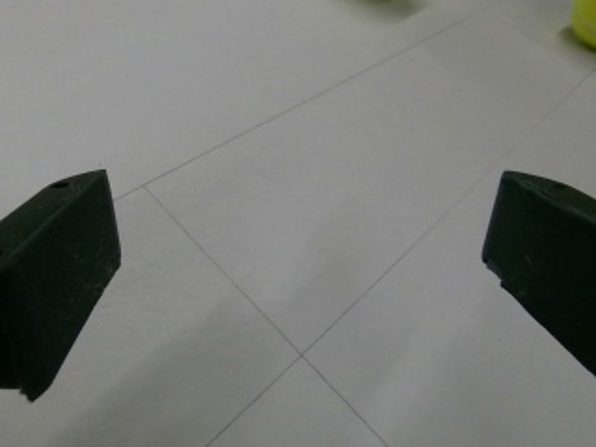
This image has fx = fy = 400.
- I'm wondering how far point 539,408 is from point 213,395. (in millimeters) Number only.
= 107
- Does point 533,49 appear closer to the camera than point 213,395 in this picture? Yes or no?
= no
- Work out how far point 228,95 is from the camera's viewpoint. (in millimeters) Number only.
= 201
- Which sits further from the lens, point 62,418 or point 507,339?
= point 507,339
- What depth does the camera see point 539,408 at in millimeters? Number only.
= 138
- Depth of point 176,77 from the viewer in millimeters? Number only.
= 201
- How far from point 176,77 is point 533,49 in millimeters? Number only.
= 259
